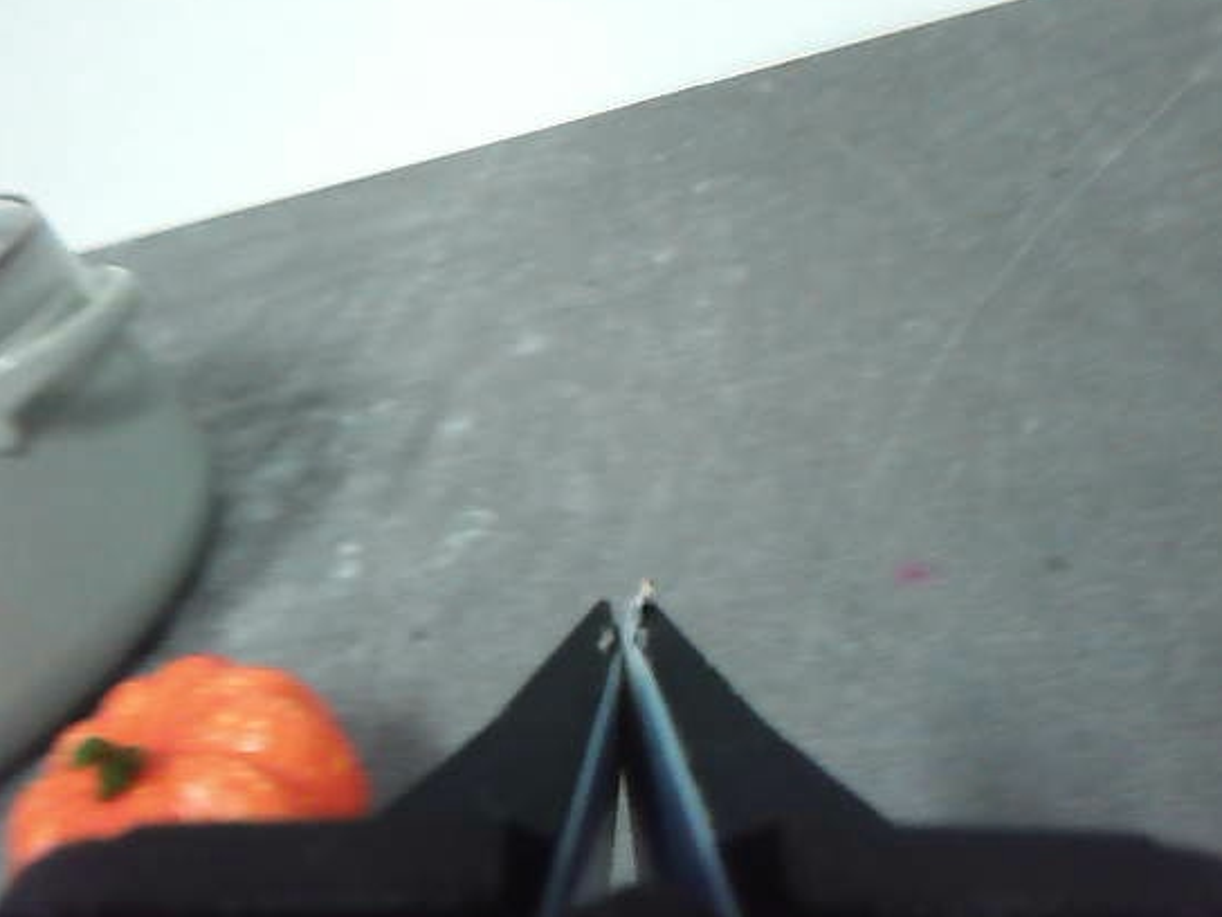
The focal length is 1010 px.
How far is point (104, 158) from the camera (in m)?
0.812
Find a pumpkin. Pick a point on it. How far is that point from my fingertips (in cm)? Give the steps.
Where the fingertips would meet: at (623, 626), depth ~ 13.4 cm
Pumpkin: at (187, 767), depth ~ 23.7 cm
Ahead = object depth - fingertip depth = 23.7 - 13.4 = 10.3 cm
Right of the fingertips ~ -10.1 cm
Down from the fingertips ~ 5.3 cm
Total distance = sqrt(ahead**2 + right**2 + down**2) = sqrt(10.3**2 + (-10.1)**2 + 5.3**2) = 15.4 cm
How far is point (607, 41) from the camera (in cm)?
72.2
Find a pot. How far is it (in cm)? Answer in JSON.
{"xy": [12, 504], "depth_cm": 30.5}
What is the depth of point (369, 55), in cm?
74.5
